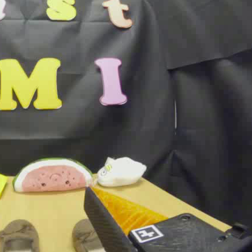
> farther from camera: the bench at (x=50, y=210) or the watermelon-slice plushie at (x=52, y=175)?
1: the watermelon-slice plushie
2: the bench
1
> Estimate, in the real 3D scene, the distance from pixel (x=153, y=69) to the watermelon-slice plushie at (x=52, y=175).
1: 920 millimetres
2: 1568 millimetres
1
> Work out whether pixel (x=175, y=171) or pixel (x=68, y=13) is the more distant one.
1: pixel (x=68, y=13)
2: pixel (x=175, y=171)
2
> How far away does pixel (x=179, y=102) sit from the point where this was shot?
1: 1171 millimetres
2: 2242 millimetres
1
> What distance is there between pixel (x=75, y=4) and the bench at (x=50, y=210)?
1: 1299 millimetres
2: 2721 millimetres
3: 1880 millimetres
1
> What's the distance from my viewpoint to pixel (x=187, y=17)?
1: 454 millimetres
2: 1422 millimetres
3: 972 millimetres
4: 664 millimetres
3
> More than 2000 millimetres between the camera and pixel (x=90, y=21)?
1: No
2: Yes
1
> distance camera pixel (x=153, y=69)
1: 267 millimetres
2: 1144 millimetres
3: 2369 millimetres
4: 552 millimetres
2
